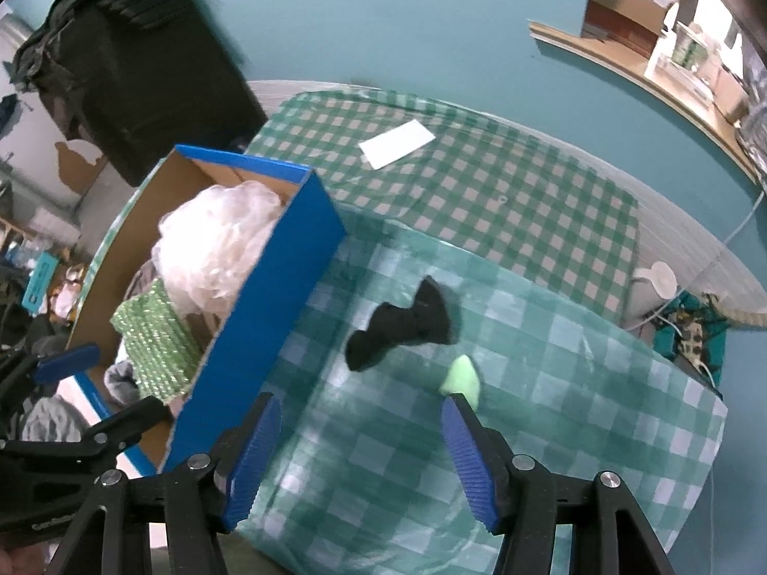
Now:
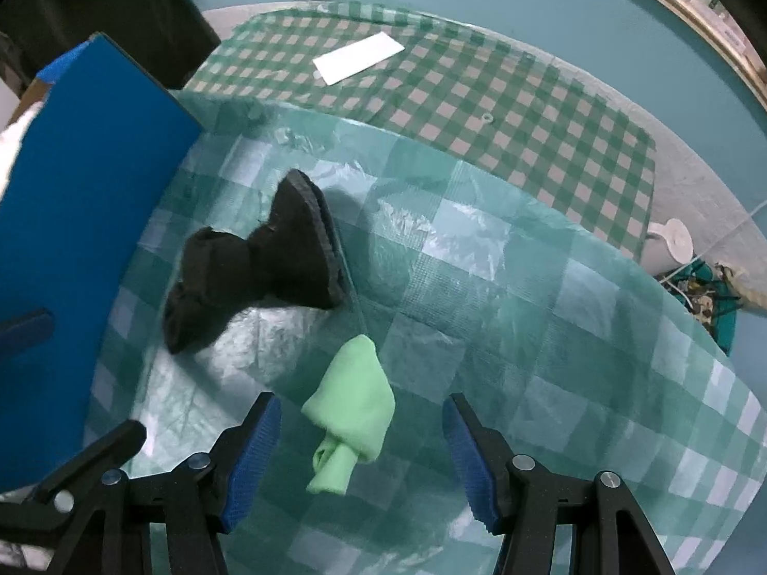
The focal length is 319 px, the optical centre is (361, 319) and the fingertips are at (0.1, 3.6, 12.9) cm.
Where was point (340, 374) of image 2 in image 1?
[455, 372]
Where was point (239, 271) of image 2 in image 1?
[412, 326]
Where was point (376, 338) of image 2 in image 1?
[470, 357]
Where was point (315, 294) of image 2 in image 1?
[441, 337]
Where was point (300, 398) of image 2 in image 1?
[433, 388]
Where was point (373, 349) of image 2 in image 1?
[469, 362]
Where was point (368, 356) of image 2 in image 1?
[467, 365]
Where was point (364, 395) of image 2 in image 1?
[467, 382]
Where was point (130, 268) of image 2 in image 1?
[300, 320]
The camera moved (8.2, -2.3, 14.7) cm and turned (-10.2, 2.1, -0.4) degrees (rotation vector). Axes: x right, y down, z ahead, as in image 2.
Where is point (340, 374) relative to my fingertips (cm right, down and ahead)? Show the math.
Same point in image 1: (455, 372)
Lens distortion: too large to triangulate
Estimated depth ≈ 12.2 cm
Right of the camera = (x - centre x) * depth / focal length = (340 - 361) * 12.2 / 319 = -0.8 cm
Down from the camera = (y - centre y) * depth / focal length = (374 - 319) * 12.2 / 319 = 2.1 cm
From the fingertips = (right, down, depth) - fingertips = (-0.8, 2.1, 12.2) - (0.1, 3.6, 12.9) = (-0.9, -1.5, -0.7) cm
Between the fingers? maybe
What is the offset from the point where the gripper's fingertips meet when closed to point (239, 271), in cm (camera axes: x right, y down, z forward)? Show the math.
Same point in image 1: (412, 326)
Lens distortion: small
With the camera's turn undone = (412, 326) rotated by (10.2, -2.1, 0.4) degrees = (401, 269)
Disparity in x = 401 - 239 = 162 px
Pixels from centre = 401 - 361 = 40 px
Depth = (focal length * move right - pixels from centre * move ahead) / disparity = (319 * 8.2 - 40 * 14.7) / 162 = (2615.8 - 588) / 162 = 2027.8 / 162 = 12.5 cm
Right of the camera ≈ -5.0 cm
Down from the camera ≈ -2.0 cm
From the fingertips = (right, down, depth) - fingertips = (-5.0, -2.0, 12.5) - (0.1, 3.6, 12.9) = (-5.1, -5.6, -0.4) cm
Between the fingers? no
